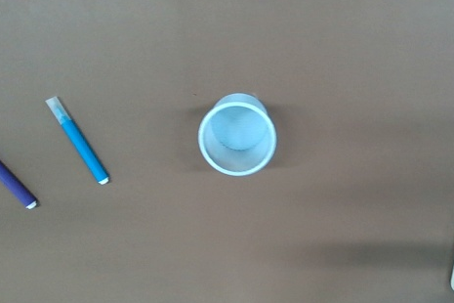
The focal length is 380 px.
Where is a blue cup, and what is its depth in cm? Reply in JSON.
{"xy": [237, 134], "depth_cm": 54.0}
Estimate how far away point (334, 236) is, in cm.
61.4
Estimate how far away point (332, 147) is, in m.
0.559
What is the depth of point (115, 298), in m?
0.635
